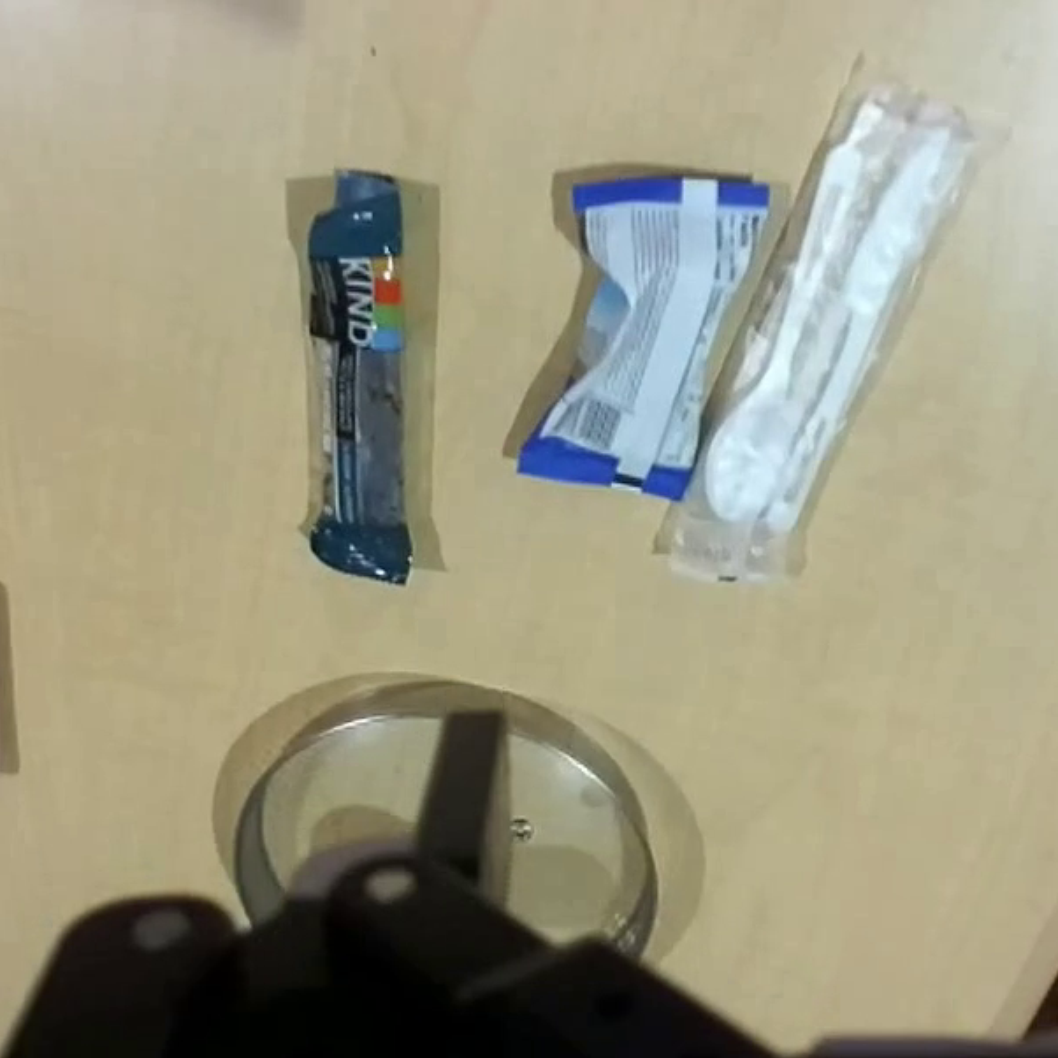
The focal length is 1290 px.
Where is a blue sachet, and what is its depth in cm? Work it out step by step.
Location: (654, 327)
Opposite edges: (615, 487), (676, 174)
Span in pixels = √((676 − 615)² + (487 − 174)²) = 319 px
True span ≈ 12.7 cm
Depth = focal length × true span ÷ span in pixels = 1290 × 12.7 ÷ 319 = 51.4 cm
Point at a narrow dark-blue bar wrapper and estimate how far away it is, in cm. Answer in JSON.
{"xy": [359, 385], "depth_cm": 50.8}
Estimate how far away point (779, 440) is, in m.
0.518
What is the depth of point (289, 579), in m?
0.577
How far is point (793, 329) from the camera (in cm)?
49.6
